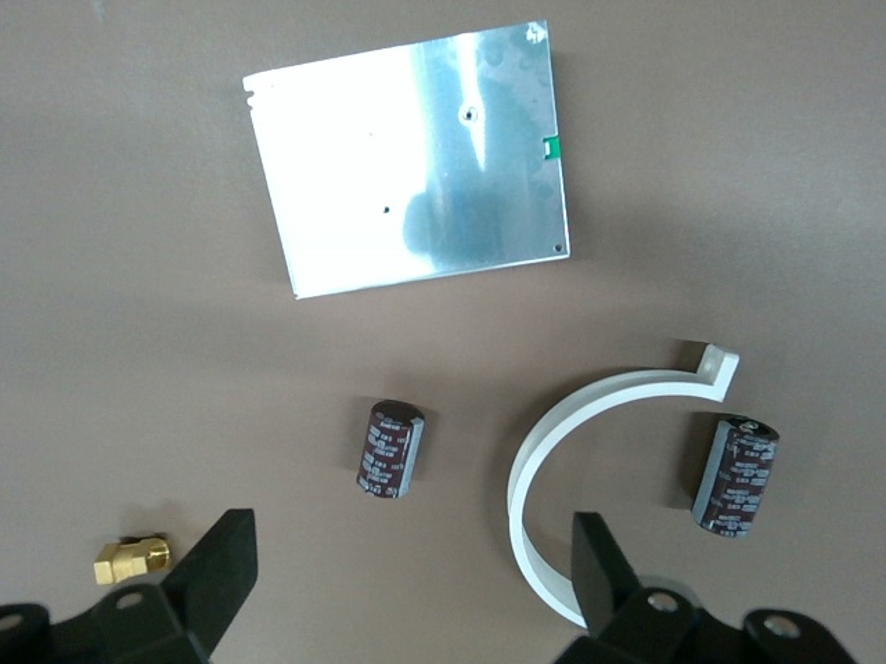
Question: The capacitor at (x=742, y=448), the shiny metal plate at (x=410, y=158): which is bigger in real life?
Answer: The shiny metal plate.

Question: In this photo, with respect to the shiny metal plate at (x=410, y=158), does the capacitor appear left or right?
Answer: Right.

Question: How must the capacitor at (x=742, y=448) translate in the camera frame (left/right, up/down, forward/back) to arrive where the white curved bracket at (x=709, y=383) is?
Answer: Left 2.0 cm, up 3.4 cm, back 0.4 cm.

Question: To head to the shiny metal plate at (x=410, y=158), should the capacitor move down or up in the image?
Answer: Up.

